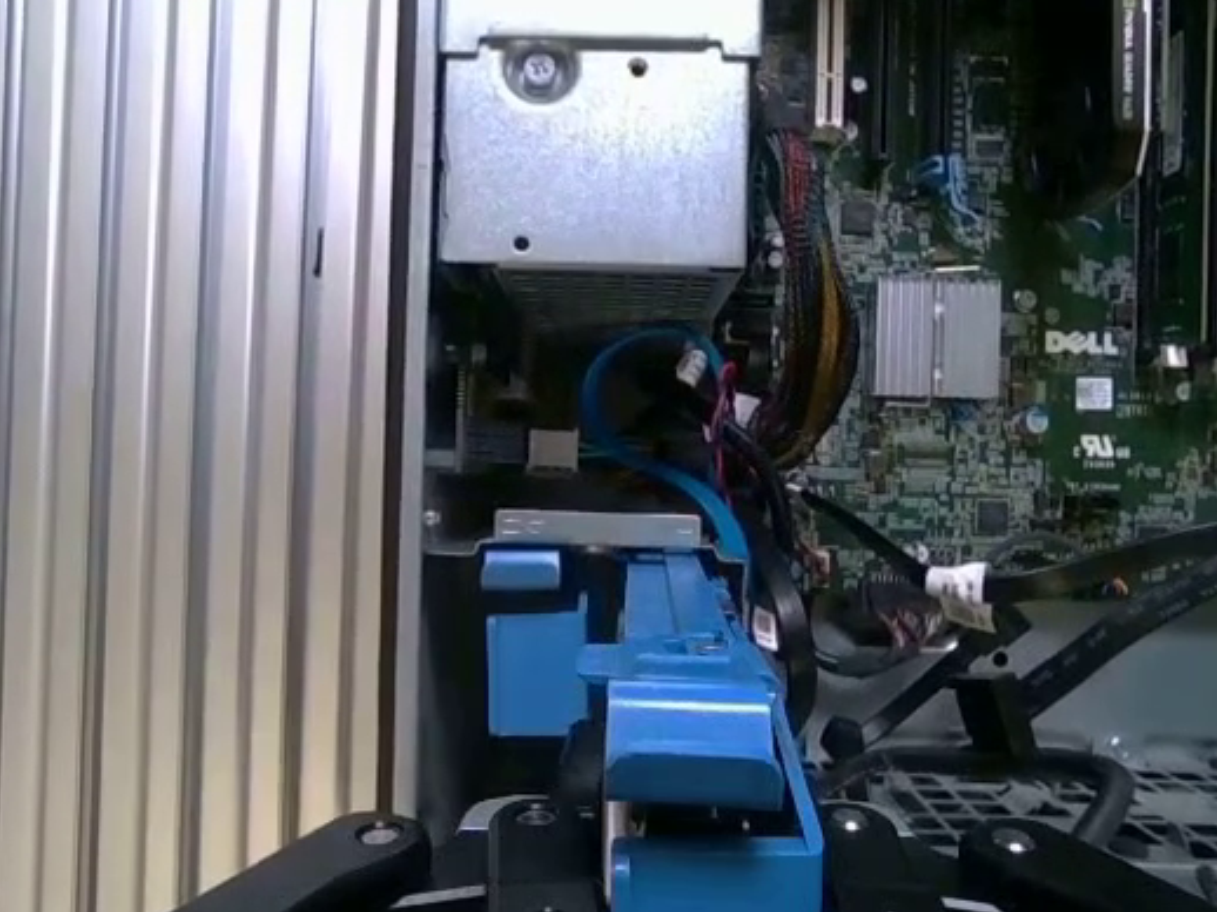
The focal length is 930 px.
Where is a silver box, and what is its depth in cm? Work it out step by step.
Position in the image: (938, 332)
Edges: (877, 337), (999, 337)
Apparent size = 999 - 877 = 122 px
Real size ≈ 4.2 cm
Depth = focal length · real size / apparent size = 930 · 4.2 / 122 = 32.0 cm
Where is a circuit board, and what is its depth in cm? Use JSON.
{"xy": [1100, 450], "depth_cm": 32.9}
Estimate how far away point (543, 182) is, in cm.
18.8
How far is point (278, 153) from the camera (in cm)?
35.8
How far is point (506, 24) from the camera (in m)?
0.186
